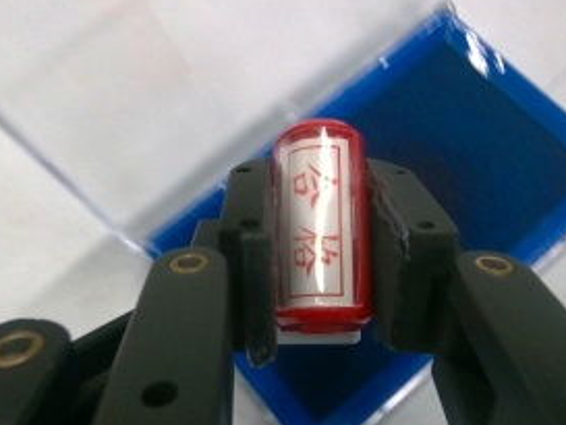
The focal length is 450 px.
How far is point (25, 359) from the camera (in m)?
0.060
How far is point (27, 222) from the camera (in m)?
0.160
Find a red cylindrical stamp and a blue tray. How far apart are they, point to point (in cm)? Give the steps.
Red cylindrical stamp: pixel (320, 197), depth ≈ 10.2 cm
Blue tray: pixel (453, 117), depth ≈ 14.9 cm
Gap across the image ≈ 5.7 cm
Depth gap = 14.9 - 10.2 = 4.7 cm
Distance = sqrt(gap across the image^2 + depth gap^2) = sqrt(5.7^2 + 4.7^2) = 7.4 cm
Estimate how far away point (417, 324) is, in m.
0.089
